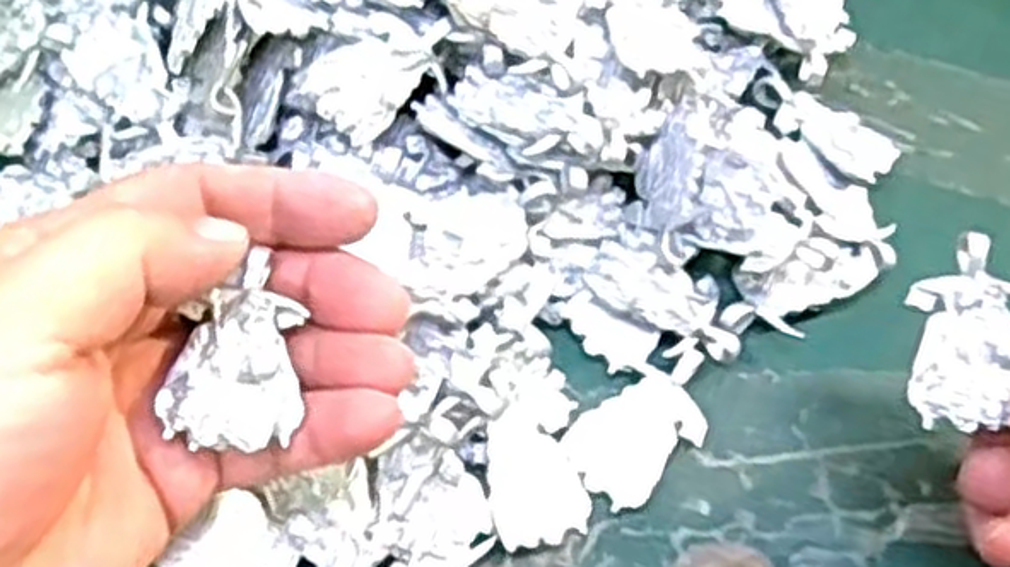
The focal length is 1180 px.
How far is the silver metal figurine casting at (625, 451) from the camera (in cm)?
29.1
